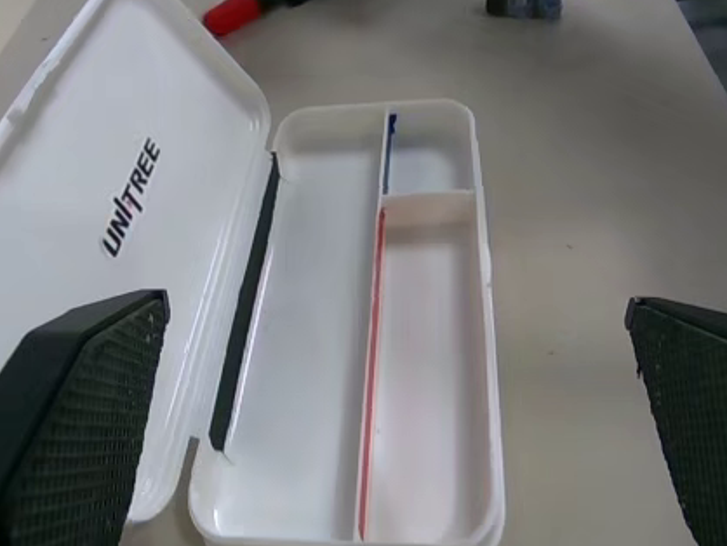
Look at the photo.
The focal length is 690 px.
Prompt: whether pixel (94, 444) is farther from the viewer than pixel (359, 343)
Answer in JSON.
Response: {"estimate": false}

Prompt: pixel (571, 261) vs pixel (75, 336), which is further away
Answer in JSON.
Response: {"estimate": "pixel (571, 261)"}

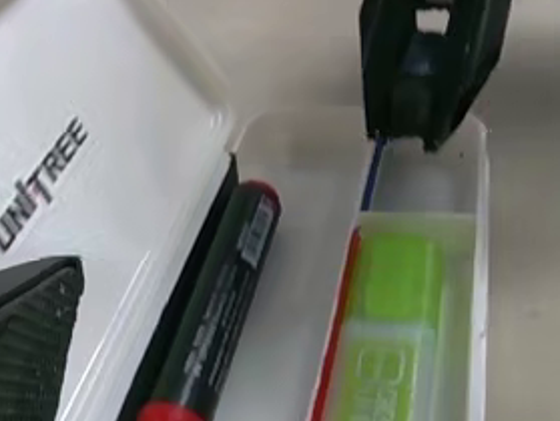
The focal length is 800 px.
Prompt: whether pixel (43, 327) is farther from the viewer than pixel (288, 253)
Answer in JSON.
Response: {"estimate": false}

